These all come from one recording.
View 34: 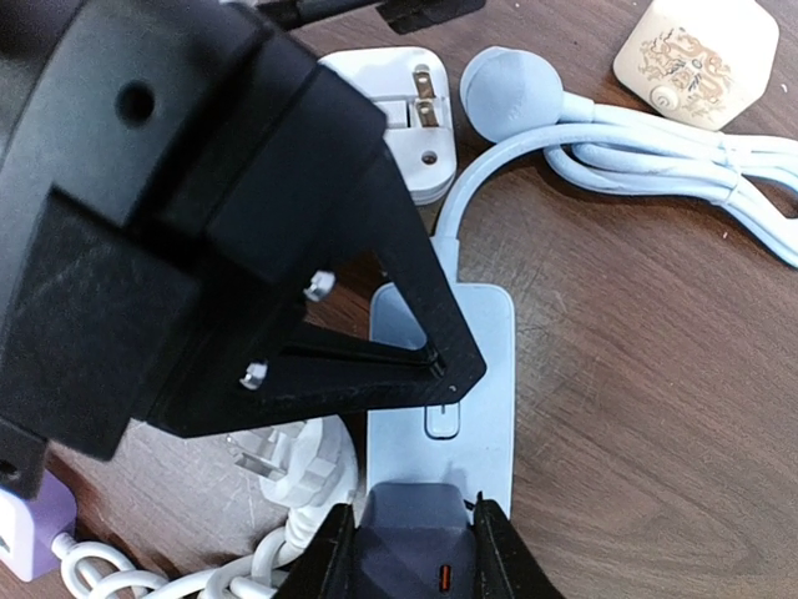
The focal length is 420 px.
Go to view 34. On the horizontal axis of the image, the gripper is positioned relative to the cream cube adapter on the left.
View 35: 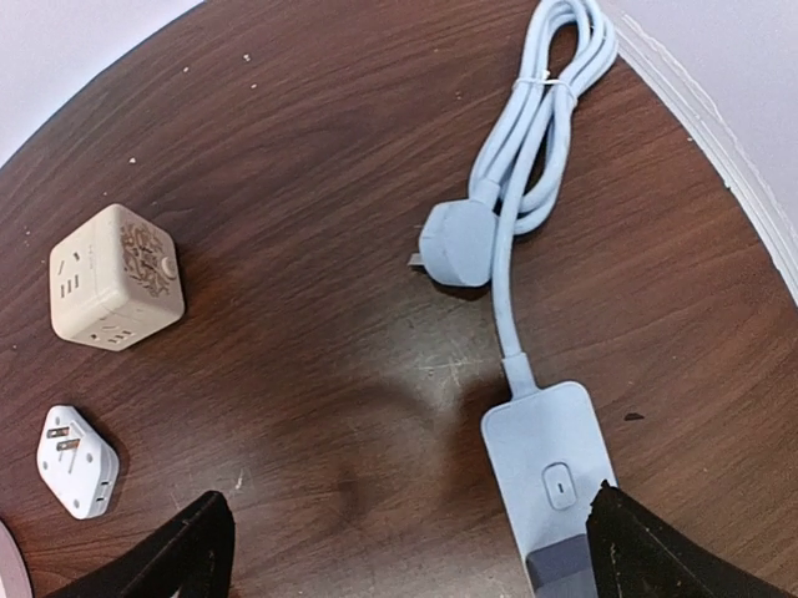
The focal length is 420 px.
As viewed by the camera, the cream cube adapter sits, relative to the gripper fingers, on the left.
